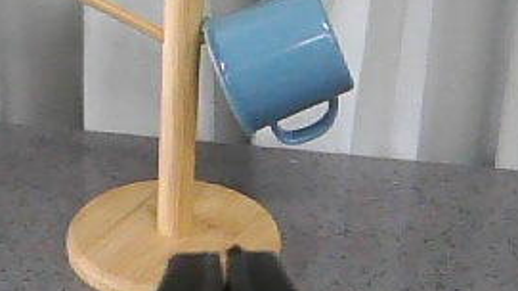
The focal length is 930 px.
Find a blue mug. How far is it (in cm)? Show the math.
Pixel: (274, 52)
Endpoints: (224, 93), (339, 48)
Span in the image = √((339 − 224)² + (93 − 48)²) = 123 px
Physical span ≈ 6.8 cm
Depth = focal length × physical span / span in the image = 930 × 6.8 / 123 = 51.4 cm
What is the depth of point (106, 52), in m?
0.721
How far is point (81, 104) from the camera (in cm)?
75.0
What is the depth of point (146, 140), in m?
0.712
